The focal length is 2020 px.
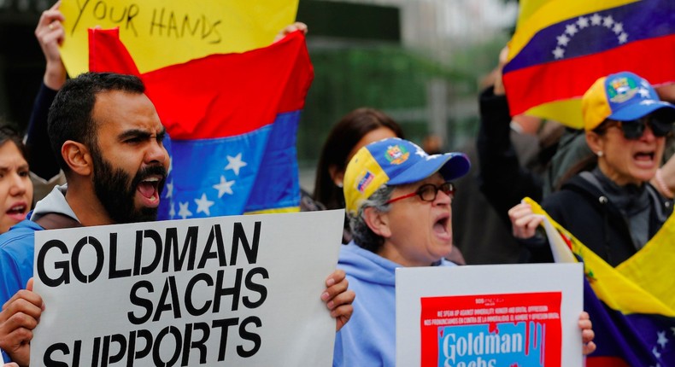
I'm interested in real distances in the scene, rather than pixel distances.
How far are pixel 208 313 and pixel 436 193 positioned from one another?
6.39ft

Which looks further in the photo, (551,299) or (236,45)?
(236,45)

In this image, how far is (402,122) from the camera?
35.6 meters

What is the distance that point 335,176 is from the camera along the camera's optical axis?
1062 cm

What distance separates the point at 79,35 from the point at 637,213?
271 cm

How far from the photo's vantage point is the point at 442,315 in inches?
267

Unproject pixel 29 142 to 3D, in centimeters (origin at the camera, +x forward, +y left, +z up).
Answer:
(899, 137, 18)

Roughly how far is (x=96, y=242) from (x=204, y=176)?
3223mm

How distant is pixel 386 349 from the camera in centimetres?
740

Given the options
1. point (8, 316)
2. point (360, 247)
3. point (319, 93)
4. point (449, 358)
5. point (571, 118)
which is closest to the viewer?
point (8, 316)

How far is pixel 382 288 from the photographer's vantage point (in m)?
7.88

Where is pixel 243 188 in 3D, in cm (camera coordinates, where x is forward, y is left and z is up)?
(910, 43, -2)

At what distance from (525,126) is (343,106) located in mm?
19017

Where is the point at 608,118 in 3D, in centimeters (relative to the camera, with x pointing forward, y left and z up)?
(944, -127, 31)

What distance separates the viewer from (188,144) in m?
9.07

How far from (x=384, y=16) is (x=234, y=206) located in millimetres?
21730

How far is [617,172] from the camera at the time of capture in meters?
9.45

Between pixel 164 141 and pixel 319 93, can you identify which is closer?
pixel 164 141

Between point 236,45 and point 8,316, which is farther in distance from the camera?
point 236,45

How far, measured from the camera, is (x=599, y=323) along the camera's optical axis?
823 centimetres

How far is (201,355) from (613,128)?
3780 millimetres

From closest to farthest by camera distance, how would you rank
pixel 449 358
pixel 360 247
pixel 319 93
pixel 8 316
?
pixel 8 316 < pixel 449 358 < pixel 360 247 < pixel 319 93

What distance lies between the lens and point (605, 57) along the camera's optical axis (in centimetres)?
1085
